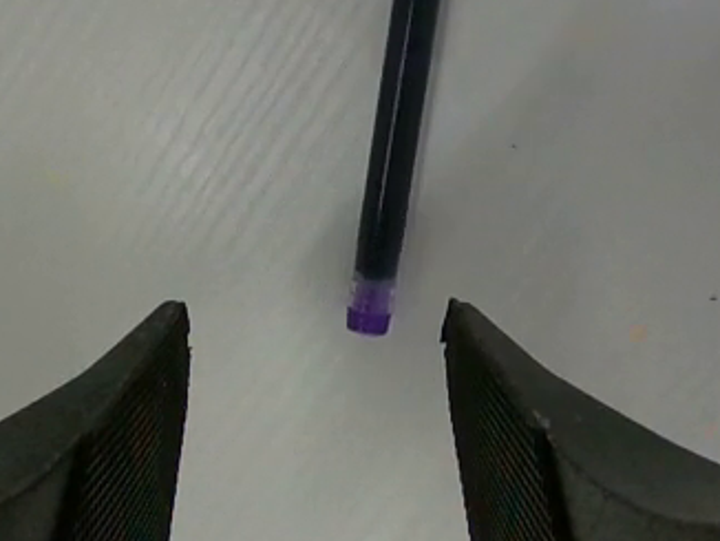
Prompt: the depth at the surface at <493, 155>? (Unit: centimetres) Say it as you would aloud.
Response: eighteen centimetres

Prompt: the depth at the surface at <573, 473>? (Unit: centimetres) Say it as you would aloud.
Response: eight centimetres

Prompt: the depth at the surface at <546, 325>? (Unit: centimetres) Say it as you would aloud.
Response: nineteen centimetres

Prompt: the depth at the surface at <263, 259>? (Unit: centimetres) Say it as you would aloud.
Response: nineteen centimetres

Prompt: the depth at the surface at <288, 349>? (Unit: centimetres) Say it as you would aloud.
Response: twenty centimetres

